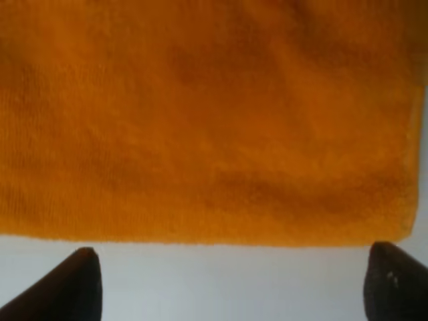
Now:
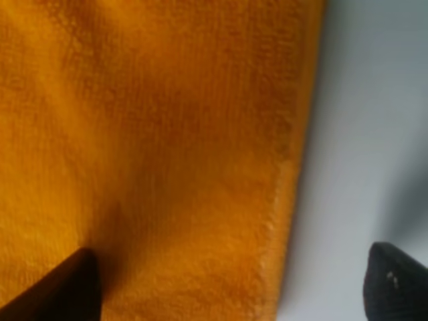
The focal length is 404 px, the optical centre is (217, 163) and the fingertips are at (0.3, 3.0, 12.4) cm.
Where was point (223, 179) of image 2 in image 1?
[377, 101]
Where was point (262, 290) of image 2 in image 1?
[407, 178]
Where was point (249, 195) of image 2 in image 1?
[395, 113]
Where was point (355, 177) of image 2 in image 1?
out of view
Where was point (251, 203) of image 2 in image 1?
[396, 119]
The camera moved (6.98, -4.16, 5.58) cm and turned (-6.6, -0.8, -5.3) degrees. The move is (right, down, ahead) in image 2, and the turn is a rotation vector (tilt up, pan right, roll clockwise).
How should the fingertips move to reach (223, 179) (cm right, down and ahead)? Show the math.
Same point in image 1: (377, 101)
Lens distortion: small
With the camera's turn undone = (377, 101) rotated by (6.6, 0.8, 5.3) degrees = (395, 68)
Disparity in x = 395 - 223 = 172 px
Pixels from centre = 395 - 217 = 178 px
Depth = (focal length * move right - pixels from centre * move ahead) / disparity = (404 * 6.98 - 178 * 5.58) / 172 = (2819.92 - 993.24) / 172 = 1826.68 / 172 = 10.6 cm
Right of the camera = (x - centre x) * depth / focal length = (223 - 217) * 10.6 / 404 = 0.2 cm
Down from the camera = (y - centre y) * depth / focal length = (179 - 163) * 10.6 / 404 = 0.4 cm
Offset = (right, down, depth) - fingertips = (0.2, 0.4, 10.6) - (0.3, 3.0, 12.4) = (-0.1, -2.6, -1.8) cm
Between the fingers? no
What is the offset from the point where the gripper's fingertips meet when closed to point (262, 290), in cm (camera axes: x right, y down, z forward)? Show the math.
Same point in image 1: (407, 178)
Lens distortion: small
With the camera's turn undone = (407, 178) rotated by (6.6, 0.8, 5.3) degrees = (414, 149)
Disparity in x = 414 - 262 = 152 px
Pixels from centre = 414 - 217 = 197 px
Depth = (focal length * move right - pixels from centre * move ahead) / disparity = (404 * 6.98 - 197 * 5.58) / 152 = (2819.92 - 1099.26) / 152 = 1720.66 / 152 = 11.3 cm
Right of the camera = (x - centre x) * depth / focal length = (262 - 217) * 11.3 / 404 = 1.3 cm
Down from the camera = (y - centre y) * depth / focal length = (290 - 163) * 11.3 / 404 = 3.6 cm
Offset = (right, down, depth) - fingertips = (1.3, 3.6, 11.3) - (0.3, 3.0, 12.4) = (1.0, 0.6, -1.1) cm
Between the fingers? yes
